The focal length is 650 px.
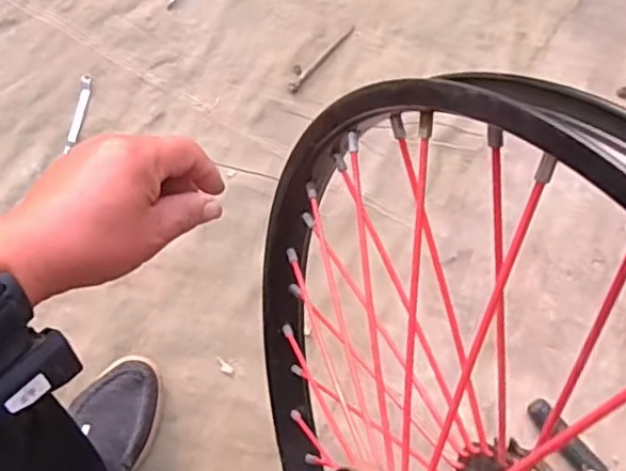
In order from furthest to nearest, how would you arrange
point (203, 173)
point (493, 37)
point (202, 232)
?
point (493, 37) > point (202, 232) > point (203, 173)

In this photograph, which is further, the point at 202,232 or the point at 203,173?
the point at 202,232

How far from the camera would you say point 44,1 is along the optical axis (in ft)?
3.175

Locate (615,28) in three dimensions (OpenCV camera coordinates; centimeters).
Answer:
(48.3, -34.2, 114.6)

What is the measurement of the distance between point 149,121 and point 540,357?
62.6 cm

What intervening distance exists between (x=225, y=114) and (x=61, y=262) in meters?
0.679

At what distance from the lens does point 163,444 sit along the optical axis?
0.789 meters

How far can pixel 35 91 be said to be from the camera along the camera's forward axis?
910 millimetres

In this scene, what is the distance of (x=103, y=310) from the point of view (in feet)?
2.736

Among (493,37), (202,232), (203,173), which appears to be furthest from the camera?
(493,37)

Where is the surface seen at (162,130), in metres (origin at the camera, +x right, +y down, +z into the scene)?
(-0.227, -0.157, 0.943)

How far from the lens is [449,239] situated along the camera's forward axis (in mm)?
972

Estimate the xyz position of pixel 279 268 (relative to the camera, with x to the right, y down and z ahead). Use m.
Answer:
(-0.026, 0.023, 0.474)

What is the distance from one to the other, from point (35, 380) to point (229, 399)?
50.3cm

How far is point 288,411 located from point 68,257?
0.795ft

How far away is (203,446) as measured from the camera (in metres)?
0.797

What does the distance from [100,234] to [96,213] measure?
1.2 centimetres

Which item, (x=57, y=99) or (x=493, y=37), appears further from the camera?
(x=493, y=37)

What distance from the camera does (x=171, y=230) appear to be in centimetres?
37.5

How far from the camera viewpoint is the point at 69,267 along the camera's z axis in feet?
1.077

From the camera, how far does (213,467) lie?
0.791 meters

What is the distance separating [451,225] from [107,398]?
1.741ft
